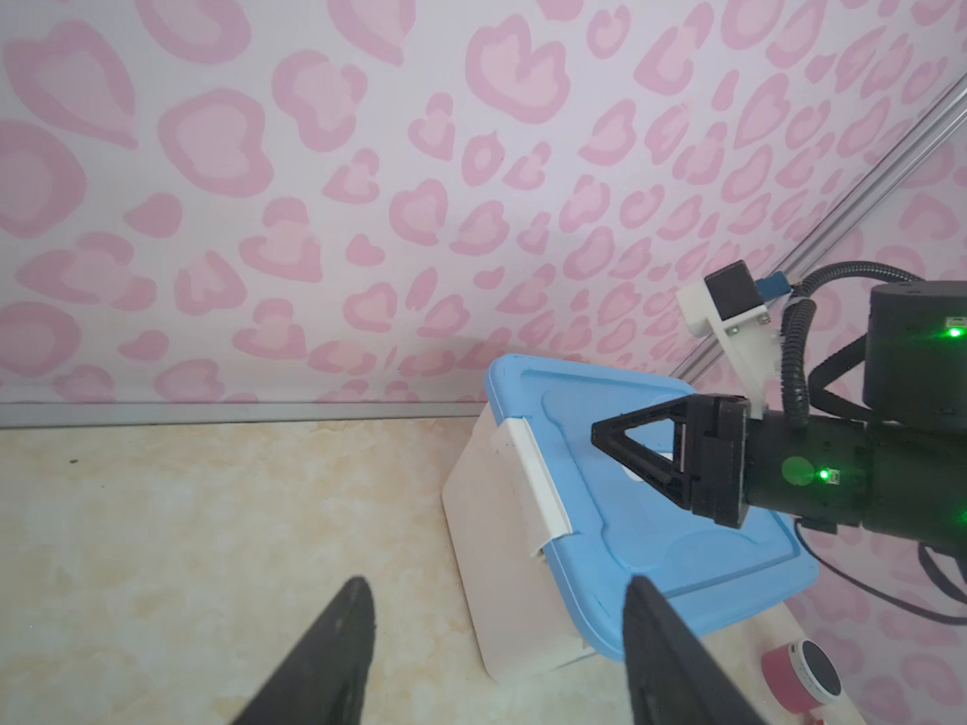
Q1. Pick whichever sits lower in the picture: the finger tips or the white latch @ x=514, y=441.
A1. The finger tips.

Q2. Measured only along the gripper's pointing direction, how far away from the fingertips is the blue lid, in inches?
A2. 7.6in.

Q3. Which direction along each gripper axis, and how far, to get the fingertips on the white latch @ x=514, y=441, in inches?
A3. 0.7in right; 5.5in down; 9.1in forward.

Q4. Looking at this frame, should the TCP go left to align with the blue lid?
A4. No.

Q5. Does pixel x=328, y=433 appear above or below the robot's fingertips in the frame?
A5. Above.

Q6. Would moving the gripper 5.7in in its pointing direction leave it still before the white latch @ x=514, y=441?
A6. Yes.

